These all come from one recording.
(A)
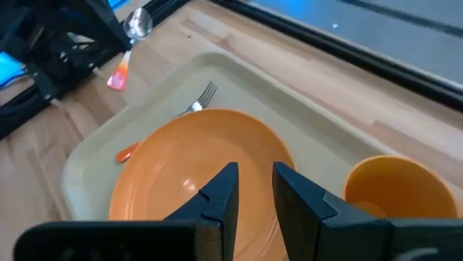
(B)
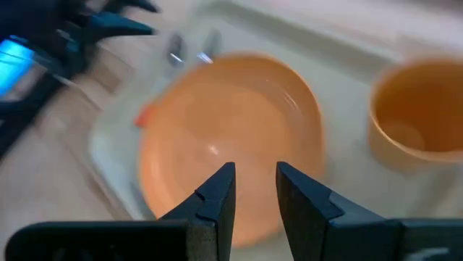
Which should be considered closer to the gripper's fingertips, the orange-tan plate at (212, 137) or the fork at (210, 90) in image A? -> The orange-tan plate.
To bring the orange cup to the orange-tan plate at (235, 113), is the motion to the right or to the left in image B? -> Left.
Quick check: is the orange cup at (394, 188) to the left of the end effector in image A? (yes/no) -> No.
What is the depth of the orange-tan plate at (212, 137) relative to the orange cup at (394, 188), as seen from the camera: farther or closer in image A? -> Farther.
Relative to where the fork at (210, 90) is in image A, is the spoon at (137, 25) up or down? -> Up.
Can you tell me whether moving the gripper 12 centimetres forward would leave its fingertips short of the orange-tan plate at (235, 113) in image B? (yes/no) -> Yes.
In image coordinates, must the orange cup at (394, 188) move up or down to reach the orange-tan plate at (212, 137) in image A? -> Up.
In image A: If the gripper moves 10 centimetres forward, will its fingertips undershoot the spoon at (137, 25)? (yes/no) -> Yes.
